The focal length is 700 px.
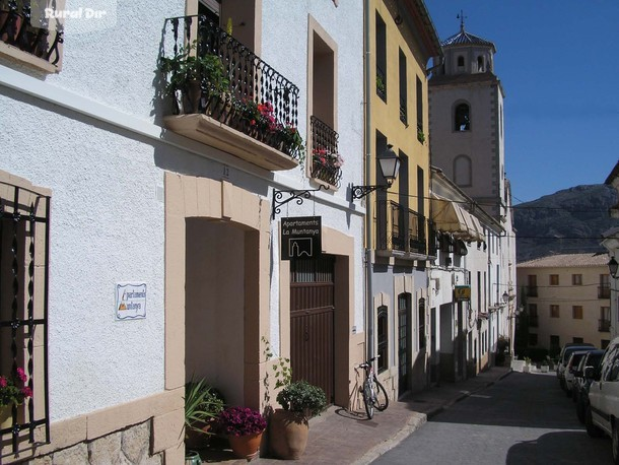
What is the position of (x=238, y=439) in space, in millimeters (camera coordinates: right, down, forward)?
(-760, 2225, 7500)

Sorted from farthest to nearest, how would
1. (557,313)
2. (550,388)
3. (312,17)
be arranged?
(557,313) > (550,388) > (312,17)

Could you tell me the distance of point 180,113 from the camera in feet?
21.1

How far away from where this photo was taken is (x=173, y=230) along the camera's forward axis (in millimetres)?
6402

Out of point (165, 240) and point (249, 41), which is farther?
point (249, 41)

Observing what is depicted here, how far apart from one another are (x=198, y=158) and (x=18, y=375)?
299 cm

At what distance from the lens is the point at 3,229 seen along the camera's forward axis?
478 cm

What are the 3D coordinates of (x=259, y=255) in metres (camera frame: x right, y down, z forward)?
(-0.58, 0.27, 8.09)

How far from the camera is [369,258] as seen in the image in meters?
12.5

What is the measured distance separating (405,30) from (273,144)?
30.2 feet

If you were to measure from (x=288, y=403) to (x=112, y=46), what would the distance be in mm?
4565

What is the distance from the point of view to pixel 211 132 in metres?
6.64

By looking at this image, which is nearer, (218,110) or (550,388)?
(218,110)

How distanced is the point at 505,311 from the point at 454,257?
72.1ft

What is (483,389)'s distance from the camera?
891 inches

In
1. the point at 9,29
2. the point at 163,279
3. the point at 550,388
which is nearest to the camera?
the point at 9,29

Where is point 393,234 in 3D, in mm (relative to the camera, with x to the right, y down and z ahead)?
(1701, 31, 14141)

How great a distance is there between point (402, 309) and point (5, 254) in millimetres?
11630

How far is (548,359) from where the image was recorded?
172ft

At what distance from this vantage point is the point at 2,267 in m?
4.76

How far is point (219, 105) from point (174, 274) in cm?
172

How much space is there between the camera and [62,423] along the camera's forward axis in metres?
5.03
